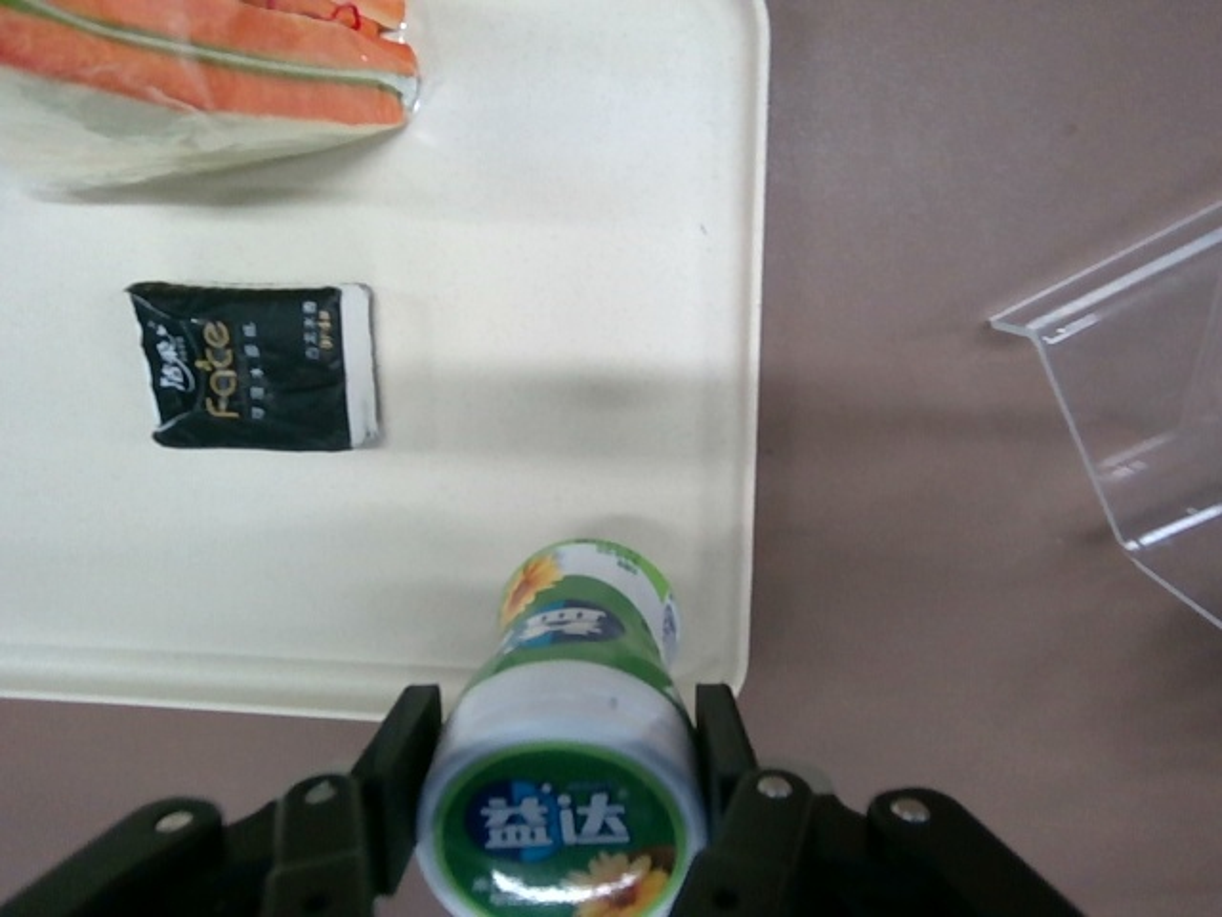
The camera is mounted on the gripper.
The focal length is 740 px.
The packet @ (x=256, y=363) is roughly 5.2 centimetres across.
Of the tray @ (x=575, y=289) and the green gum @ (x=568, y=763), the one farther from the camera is the tray.
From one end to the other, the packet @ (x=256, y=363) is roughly 7.2 centimetres.
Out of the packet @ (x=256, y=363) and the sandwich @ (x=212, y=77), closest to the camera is the sandwich.
